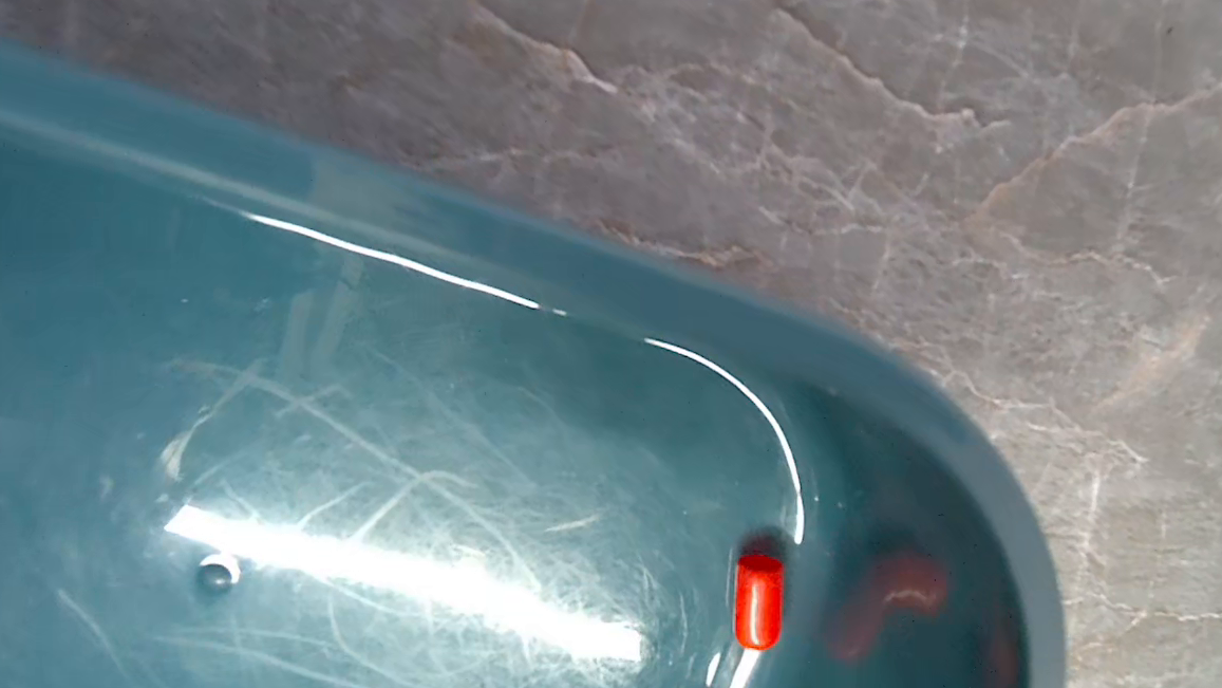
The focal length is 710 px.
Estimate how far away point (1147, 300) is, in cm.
14.5
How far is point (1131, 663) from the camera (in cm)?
17.4
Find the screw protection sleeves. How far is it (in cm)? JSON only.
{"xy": [757, 598], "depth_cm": 14.4}
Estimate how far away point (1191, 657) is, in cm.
17.6
